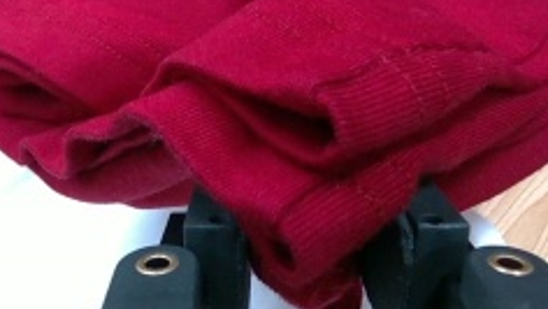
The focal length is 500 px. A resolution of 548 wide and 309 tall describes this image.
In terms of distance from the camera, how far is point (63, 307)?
23.4 cm

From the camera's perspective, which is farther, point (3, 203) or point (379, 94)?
point (3, 203)

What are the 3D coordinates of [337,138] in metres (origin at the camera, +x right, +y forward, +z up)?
(0.009, 0.076, 0.002)

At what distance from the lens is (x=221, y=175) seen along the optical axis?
0.251ft

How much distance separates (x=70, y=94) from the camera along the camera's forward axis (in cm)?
11.7

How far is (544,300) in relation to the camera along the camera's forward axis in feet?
0.22

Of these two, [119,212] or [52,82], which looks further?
[119,212]

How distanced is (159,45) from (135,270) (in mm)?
64

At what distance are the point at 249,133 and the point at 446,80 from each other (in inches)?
1.26

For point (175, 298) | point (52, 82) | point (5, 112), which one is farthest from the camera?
point (5, 112)

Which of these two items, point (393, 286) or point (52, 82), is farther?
point (52, 82)

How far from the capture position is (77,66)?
0.382ft

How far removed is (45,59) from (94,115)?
18 mm

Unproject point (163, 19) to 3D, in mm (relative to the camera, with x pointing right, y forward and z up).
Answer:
(-28, 130, 34)

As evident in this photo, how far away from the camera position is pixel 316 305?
89 mm

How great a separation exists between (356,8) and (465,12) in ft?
0.08

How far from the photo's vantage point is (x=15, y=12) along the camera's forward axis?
0.464 feet

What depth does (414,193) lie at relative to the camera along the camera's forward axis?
8.4 centimetres

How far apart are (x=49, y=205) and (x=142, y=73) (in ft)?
0.63

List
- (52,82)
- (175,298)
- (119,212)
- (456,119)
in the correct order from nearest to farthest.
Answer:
(175,298) → (456,119) → (52,82) → (119,212)

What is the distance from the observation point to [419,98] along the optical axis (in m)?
0.08

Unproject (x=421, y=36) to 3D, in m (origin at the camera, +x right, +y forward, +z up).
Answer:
(0.024, 0.084, 0.019)

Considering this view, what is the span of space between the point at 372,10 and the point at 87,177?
66 millimetres
